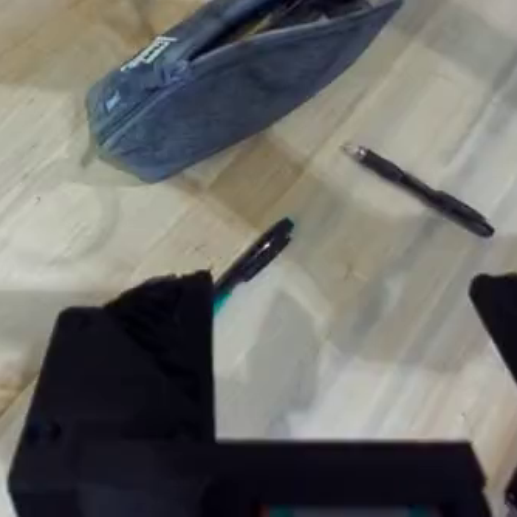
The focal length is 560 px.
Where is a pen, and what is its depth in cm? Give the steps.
Pixel: (455, 209)
Opposite edges: (350, 147), (493, 233)
Size in the image = sqrt((493 - 350)^2 + (233 - 147)^2) = 167 px
Physical size: about 13.7 cm
Depth = focal length * physical size / size in the image = 560 * 13.7 / 167 = 45.9 cm
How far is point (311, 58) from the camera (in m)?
0.360
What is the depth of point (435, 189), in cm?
45.8
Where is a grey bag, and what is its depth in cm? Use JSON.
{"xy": [211, 82], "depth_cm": 32.1}
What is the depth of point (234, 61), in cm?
32.1
